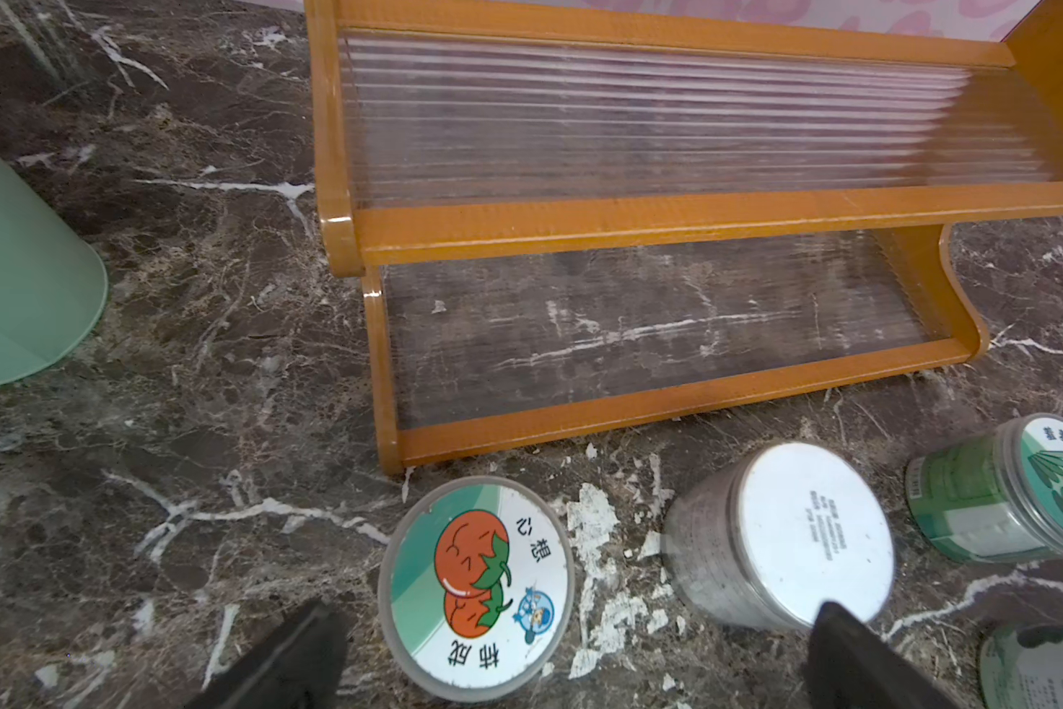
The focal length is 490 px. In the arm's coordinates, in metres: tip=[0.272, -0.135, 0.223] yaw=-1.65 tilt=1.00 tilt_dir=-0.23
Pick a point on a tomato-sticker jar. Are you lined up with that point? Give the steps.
Tomato-sticker jar: at (476, 588)
Spot straight below the gripper: (504, 634)
Offset right in the image ≈ -0.012 m
Offset up in the image ≈ 0.016 m
Image right, in the arm's axes = (cos(yaw), sin(yaw)) = (cos(-1.65), sin(-1.65)) = (-0.079, -0.997)
Image up, in the arm's axes = (-sin(yaw), cos(yaw)) = (0.997, -0.079)
Move = offset right × image right + offset up × image up = -0.012 × (-0.079, -0.997) + 0.016 × (0.997, -0.079) = (0.017, 0.011) m
New position = tip + move = (0.272, -0.135) + (0.017, 0.011) = (0.289, -0.124) m
Length of the move = √(0.017² + 0.011²) = 0.02025 m
Lined up (within 0.02 m)? 0.02025 ≥ 0.02, so no
